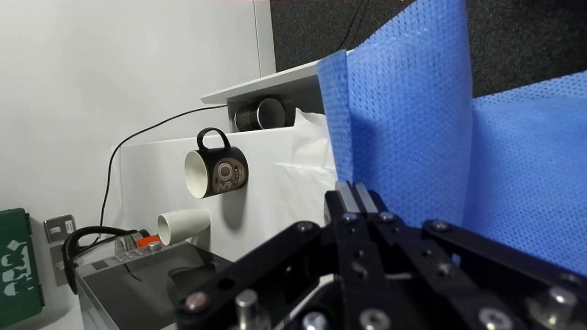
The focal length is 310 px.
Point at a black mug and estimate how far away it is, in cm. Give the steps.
Location: (217, 166)
Edge pixels: (185, 167), (242, 153)
Size in the image = √((242 - 185)² + (167 - 153)²) = 59 px
True size ≈ 11.2 cm
Depth = focal length · true size / size in the image = 310 · 11.2 / 59 = 58.8 cm
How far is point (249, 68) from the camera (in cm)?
169.7
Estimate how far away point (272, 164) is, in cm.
54.9
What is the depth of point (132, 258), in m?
0.73
